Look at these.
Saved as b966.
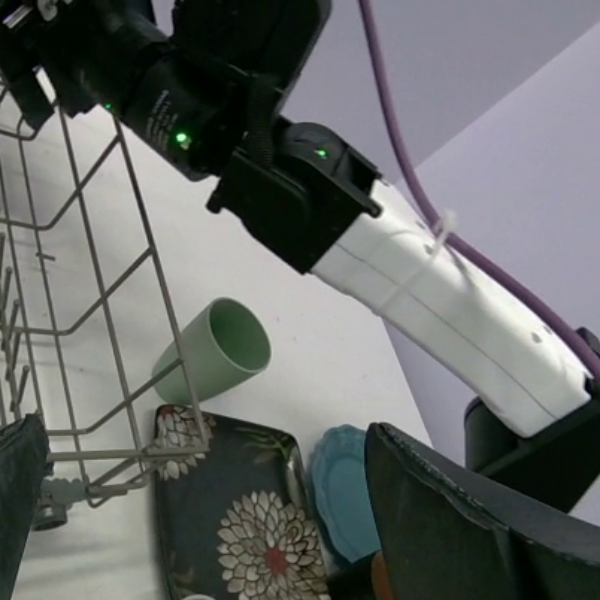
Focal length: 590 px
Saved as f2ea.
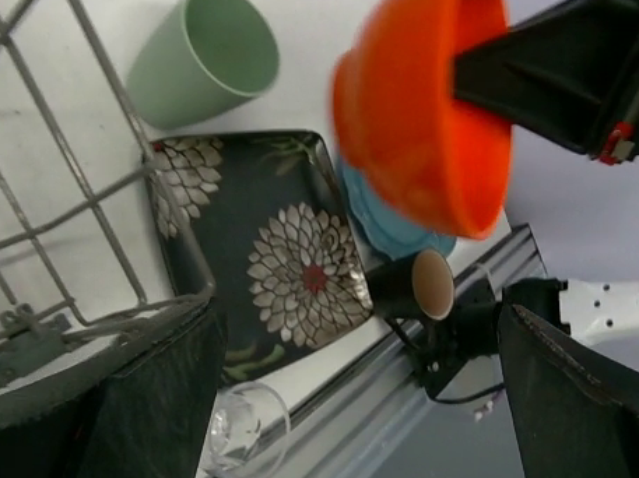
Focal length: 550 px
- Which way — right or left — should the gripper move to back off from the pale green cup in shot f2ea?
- Right
